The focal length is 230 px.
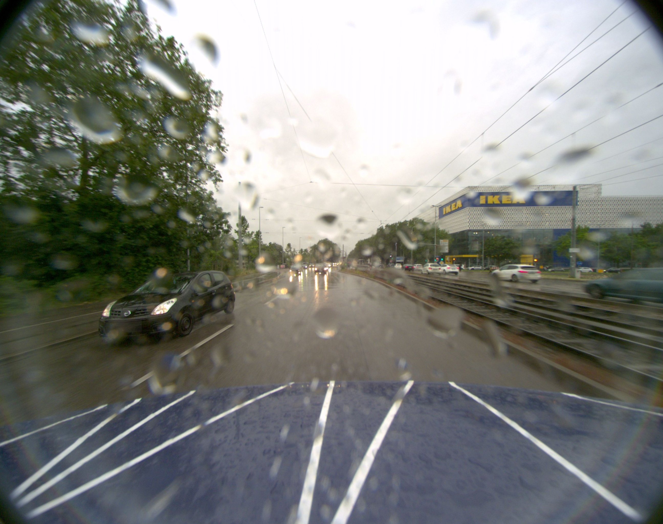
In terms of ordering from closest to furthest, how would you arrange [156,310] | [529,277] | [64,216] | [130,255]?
[156,310] < [64,216] < [130,255] < [529,277]

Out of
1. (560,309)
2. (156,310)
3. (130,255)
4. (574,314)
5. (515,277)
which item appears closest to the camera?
(156,310)

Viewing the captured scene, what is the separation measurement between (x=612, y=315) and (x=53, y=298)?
2077cm

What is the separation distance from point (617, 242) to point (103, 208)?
11669 centimetres

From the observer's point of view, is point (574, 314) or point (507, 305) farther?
point (507, 305)

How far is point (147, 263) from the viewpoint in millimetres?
12582

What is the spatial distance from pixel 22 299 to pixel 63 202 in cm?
567

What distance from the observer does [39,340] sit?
18.1 ft

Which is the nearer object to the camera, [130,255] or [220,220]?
[130,255]

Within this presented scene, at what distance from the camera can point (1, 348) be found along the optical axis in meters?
5.01

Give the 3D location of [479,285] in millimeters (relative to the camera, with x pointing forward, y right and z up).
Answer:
(17721, 11185, -1561)

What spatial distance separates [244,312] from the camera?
8.22 meters

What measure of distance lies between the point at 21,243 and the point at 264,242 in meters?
36.8

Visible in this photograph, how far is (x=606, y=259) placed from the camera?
243 ft

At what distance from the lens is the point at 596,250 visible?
2772 inches

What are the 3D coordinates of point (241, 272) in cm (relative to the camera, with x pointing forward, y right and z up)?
(2829, -1104, -91)

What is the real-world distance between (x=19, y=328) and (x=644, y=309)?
20.5 m

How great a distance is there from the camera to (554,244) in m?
77.6

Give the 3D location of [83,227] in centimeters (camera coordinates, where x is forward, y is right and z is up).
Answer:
(1030, -1103, 164)

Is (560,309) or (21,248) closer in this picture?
(560,309)

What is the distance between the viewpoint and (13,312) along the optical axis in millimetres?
7559

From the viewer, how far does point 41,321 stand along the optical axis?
7.23m

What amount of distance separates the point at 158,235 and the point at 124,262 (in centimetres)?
237
